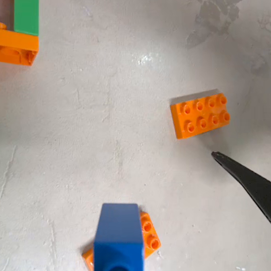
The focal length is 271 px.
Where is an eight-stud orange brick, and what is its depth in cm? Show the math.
Pixel: (199, 116)
Edges: (196, 99), (205, 132)
Size in the image = √((205 - 196)² + (132 - 99)²) = 34 px
True size ≈ 3.1 cm
Depth = focal length × true size / size in the image = 271 × 3.1 / 34 = 24.7 cm
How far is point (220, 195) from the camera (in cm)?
28.0
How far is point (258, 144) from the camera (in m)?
0.31
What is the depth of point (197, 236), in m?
0.26
